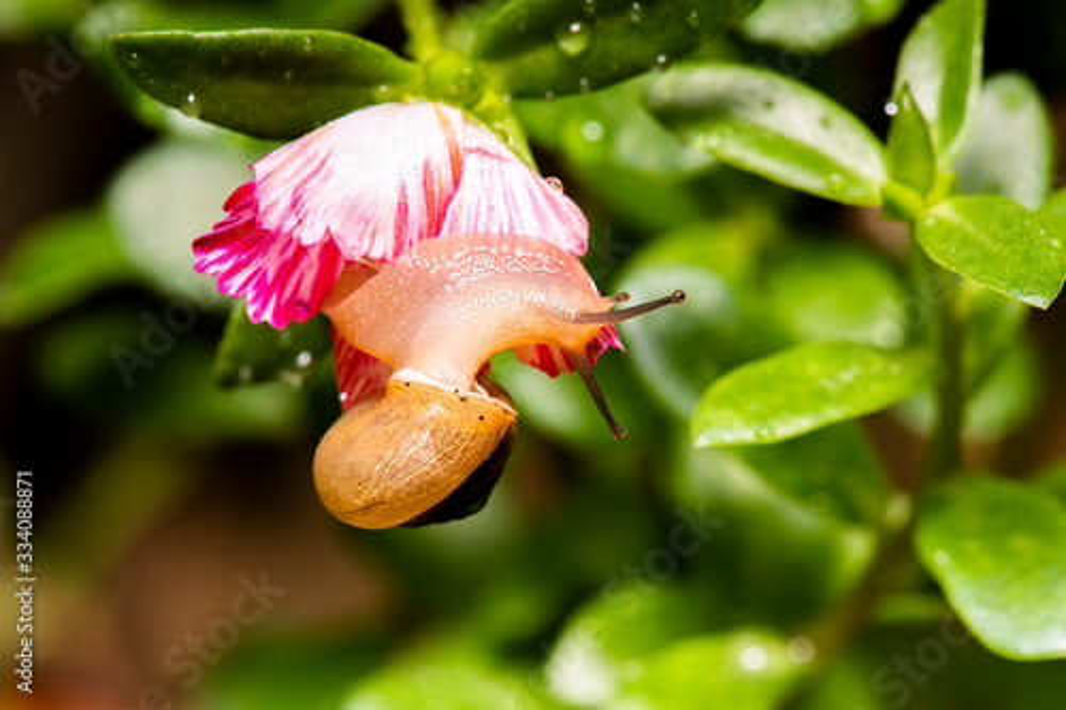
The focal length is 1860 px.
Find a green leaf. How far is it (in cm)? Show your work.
Pixel: (265, 75)
Edge pixels: (120, 65), (416, 84)
Span in the image = sqrt((416 - 120)**2 + (84 - 65)**2) = 297 px
Actual span ~ 2.0 cm
Distance from the camera = focal length * actual span / span in the image = 1860 * 2.0 / 297 = 12.5 cm
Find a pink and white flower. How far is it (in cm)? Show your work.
Pixel: (378, 218)
Edge pixels: (195, 244), (566, 197)
Span in the image = sqrt((566 - 195)**2 + (244 - 197)**2) = 374 px
Actual span ~ 2.4 cm
Distance from the camera = focal length * actual span / span in the image = 1860 * 2.4 / 374 = 11.9 cm
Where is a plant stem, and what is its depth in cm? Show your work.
Pixel: (947, 382)
Edge pixels: (945, 474), (947, 273)
Span in the image = sqrt((947 - 945)**2 + (474 - 273)**2) = 201 px
Actual span ~ 1.5 cm
Distance from the camera = focal length * actual span / span in the image = 1860 * 1.5 / 201 = 13.9 cm
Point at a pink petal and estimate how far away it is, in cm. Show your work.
Pixel: (365, 180)
Edge pixels: (259, 216), (461, 150)
Span in the image = sqrt((461 - 259)**2 + (216 - 150)**2) = 213 px
Actual span ~ 1.3 cm
Distance from the camera = focal length * actual span / span in the image = 1860 * 1.3 / 213 = 11.4 cm
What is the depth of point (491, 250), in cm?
11.9
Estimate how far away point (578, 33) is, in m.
0.128
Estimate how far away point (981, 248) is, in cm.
11.9
